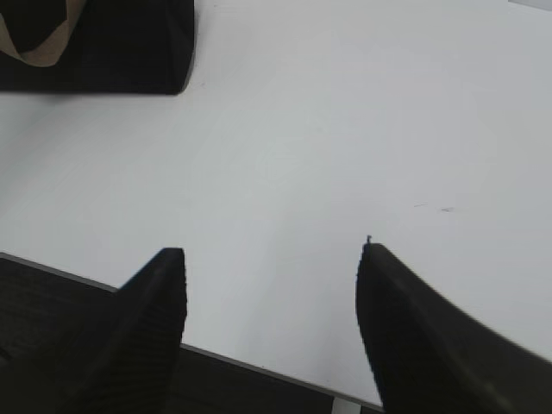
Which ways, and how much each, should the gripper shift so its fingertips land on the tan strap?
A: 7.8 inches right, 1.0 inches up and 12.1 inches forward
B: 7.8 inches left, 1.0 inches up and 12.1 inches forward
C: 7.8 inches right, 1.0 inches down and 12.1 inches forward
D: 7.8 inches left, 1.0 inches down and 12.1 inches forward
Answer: B: 7.8 inches left, 1.0 inches up and 12.1 inches forward
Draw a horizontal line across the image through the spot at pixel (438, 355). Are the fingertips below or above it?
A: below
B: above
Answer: B: above
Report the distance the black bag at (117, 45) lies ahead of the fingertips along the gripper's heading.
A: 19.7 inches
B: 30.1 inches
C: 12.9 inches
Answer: C: 12.9 inches
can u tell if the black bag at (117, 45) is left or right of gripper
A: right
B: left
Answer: B: left
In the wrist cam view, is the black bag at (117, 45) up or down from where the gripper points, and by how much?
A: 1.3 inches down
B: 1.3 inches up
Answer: B: 1.3 inches up
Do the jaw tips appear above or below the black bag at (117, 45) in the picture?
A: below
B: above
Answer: A: below
